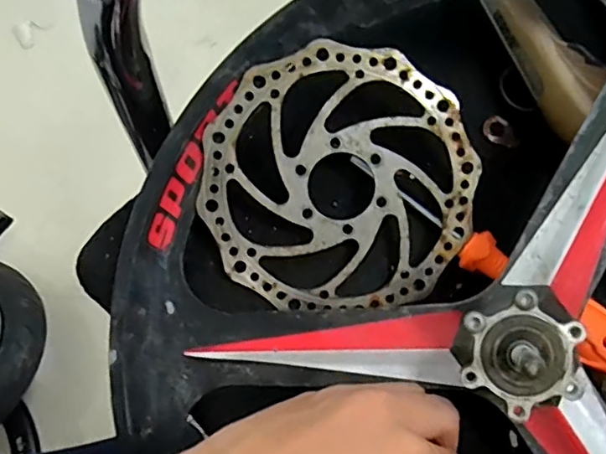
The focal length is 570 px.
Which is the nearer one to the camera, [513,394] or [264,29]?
[513,394]

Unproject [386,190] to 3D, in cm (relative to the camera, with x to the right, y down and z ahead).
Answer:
(4.7, -2.0, 31.2)

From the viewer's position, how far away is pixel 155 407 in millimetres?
310

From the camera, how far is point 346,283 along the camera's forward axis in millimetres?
321

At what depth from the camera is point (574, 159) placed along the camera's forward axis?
26.9cm

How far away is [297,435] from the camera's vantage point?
220 mm

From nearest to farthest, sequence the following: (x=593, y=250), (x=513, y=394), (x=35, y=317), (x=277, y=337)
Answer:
(x=513, y=394) < (x=593, y=250) < (x=277, y=337) < (x=35, y=317)

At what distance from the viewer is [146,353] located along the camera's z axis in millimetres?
314

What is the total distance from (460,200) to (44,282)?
822mm

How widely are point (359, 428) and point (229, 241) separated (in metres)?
0.14

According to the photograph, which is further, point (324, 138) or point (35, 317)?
point (35, 317)

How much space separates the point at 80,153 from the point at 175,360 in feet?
2.35

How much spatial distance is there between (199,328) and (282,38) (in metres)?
0.16

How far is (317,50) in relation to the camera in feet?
1.00

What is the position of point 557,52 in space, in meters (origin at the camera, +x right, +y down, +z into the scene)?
(0.140, -0.096, 0.303)

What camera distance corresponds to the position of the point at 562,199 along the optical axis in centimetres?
26.8

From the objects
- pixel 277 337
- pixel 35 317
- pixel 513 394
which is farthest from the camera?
pixel 35 317

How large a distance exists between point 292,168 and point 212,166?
0.141 ft

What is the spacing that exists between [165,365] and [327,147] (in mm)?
148

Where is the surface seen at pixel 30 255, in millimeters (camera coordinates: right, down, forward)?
(-435, 46, 933)

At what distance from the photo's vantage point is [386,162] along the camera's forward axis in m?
0.31

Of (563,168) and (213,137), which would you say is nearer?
(563,168)

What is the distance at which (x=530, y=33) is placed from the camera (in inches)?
12.36
